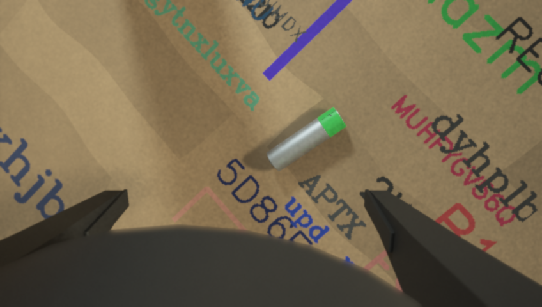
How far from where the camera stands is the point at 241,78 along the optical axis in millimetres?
254

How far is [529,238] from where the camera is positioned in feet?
0.76

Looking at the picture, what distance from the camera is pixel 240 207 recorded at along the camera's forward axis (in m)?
0.26

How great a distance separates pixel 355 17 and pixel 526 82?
0.346 feet

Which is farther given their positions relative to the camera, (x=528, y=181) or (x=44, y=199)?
(x=44, y=199)

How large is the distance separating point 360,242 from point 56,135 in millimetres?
221

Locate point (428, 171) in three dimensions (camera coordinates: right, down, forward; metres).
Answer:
(0.095, 0.011, 0.238)

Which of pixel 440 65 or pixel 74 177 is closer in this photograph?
pixel 440 65

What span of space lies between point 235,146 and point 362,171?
0.08 metres

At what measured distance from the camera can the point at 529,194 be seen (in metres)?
0.23

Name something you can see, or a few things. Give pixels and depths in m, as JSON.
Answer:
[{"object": "battery", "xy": [305, 139], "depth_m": 0.235}]

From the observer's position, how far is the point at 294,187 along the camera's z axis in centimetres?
25.2

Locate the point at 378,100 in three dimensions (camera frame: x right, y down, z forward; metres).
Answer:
(0.066, -0.032, 0.241)

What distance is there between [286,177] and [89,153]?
13.9 cm

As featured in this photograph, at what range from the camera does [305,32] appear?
0.25m

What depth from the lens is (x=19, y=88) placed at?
0.28 metres

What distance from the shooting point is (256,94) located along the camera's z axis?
253 millimetres
